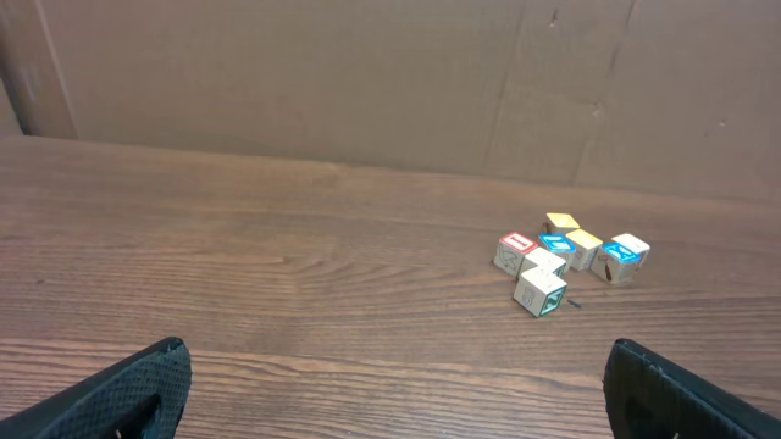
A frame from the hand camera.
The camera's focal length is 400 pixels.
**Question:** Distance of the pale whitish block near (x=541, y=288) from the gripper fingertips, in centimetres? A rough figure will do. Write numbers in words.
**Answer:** Twenty-nine centimetres

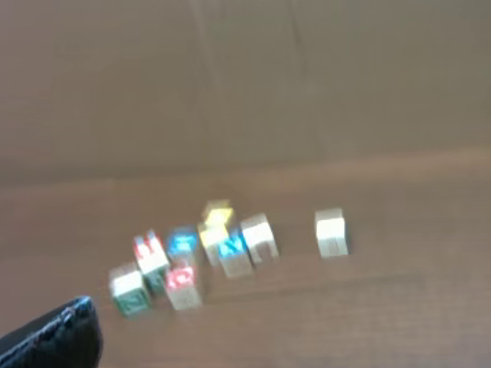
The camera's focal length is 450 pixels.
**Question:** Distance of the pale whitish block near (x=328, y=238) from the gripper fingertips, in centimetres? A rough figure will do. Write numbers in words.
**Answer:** Thirty-nine centimetres

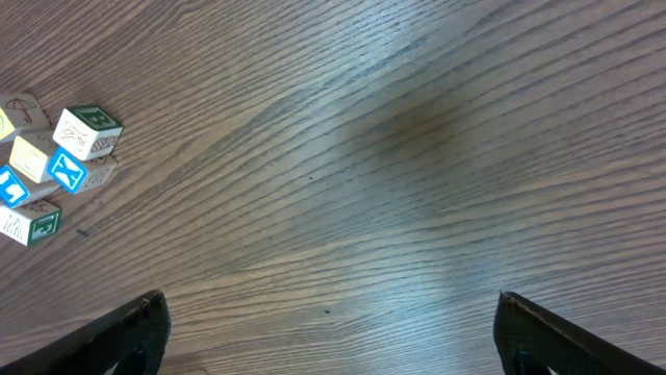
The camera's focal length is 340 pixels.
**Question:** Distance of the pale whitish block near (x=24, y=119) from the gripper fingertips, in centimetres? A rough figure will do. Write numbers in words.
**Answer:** Thirty-two centimetres

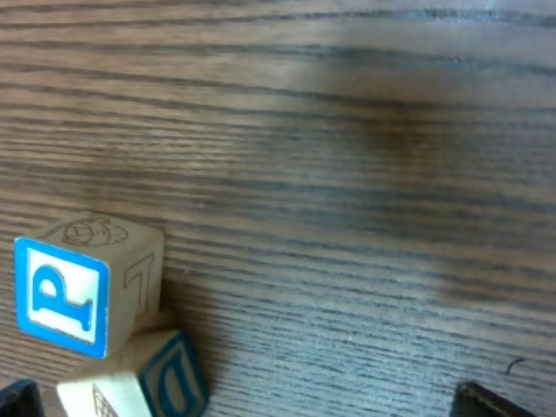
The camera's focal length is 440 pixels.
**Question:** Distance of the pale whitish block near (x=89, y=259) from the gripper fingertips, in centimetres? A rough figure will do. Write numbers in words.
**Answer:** Five centimetres

